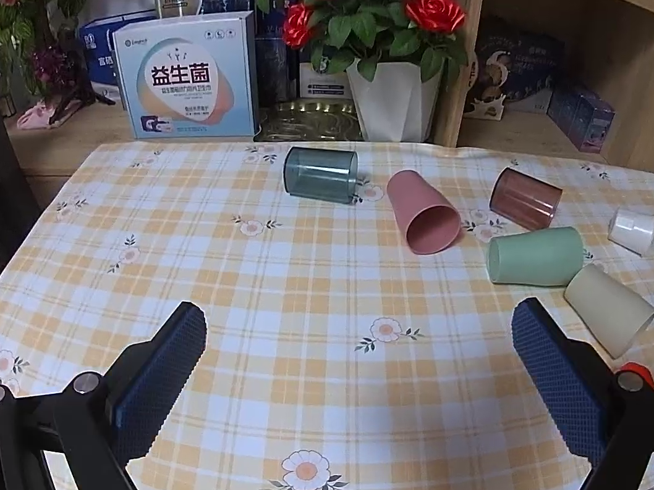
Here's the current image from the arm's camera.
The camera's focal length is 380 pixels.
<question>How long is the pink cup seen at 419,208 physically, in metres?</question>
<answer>About 0.115 metres</answer>
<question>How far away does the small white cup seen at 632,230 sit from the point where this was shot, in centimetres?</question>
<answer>About 45.1 centimetres</answer>
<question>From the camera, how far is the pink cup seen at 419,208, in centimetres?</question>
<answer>About 42.5 centimetres</answer>
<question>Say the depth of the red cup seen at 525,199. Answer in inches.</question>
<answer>About 19.0 inches</answer>
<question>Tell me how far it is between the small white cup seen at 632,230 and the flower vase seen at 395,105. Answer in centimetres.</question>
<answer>About 42.3 centimetres</answer>
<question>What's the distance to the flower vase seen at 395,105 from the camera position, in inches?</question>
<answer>About 23.7 inches</answer>
